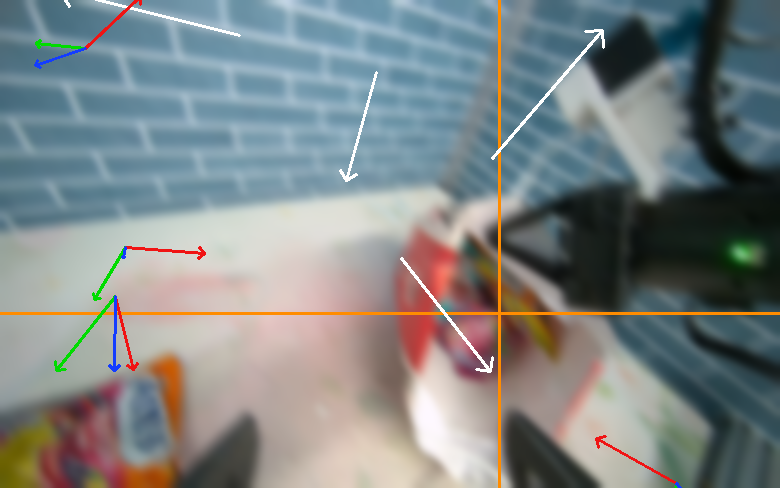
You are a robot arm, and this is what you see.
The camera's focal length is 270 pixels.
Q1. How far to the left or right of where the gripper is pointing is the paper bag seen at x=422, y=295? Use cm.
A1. 4.1 to the right

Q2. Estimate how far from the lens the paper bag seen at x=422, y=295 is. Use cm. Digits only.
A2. 24.5

